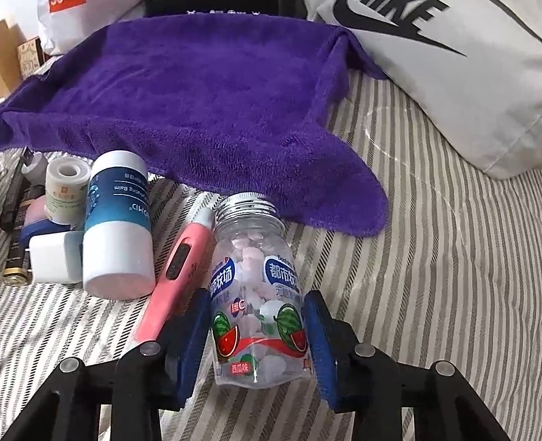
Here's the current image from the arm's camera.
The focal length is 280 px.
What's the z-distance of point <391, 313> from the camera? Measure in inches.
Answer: The camera is 4.8 in from point <391, 313>.
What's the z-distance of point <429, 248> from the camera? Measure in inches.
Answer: The camera is 5.5 in from point <429, 248>.
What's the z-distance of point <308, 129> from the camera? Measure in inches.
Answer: The camera is 5.1 in from point <308, 129>.
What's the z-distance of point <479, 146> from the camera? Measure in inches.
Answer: The camera is 6.3 in from point <479, 146>.
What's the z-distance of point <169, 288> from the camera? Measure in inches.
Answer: The camera is 4.4 in from point <169, 288>.
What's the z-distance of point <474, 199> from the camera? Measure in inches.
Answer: The camera is 6.3 in from point <474, 199>.
